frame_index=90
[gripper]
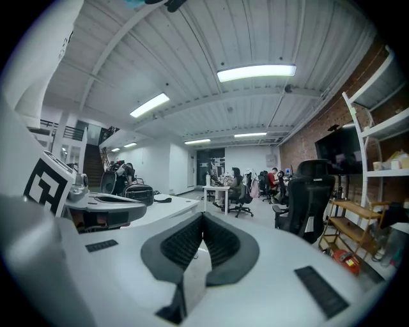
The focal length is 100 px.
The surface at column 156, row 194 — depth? 3.13 m
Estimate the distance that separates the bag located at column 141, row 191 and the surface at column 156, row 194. 2.87 m
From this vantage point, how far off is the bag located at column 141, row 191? 0.64 m
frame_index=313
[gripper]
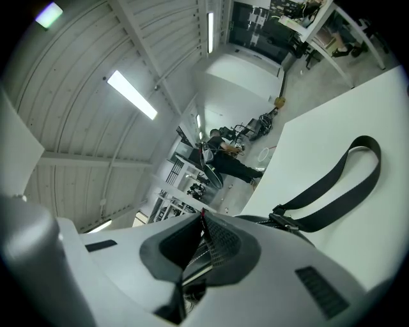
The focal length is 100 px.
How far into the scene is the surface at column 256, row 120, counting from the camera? 2.87 m
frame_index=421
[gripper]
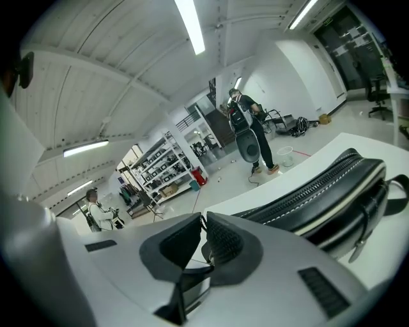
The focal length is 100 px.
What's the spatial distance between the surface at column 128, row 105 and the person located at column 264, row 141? 2.88 m
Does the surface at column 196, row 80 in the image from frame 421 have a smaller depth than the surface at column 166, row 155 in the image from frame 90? yep
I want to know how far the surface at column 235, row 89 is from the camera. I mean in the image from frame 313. 2.19 m
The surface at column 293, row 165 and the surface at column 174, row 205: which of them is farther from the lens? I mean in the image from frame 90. the surface at column 293, row 165
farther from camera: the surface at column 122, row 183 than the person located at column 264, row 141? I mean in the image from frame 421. yep
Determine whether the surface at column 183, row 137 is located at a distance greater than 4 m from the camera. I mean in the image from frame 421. nope
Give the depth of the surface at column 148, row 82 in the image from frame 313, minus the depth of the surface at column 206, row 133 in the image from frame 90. -2.52 m
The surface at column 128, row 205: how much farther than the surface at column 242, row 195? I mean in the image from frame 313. 0.76 m
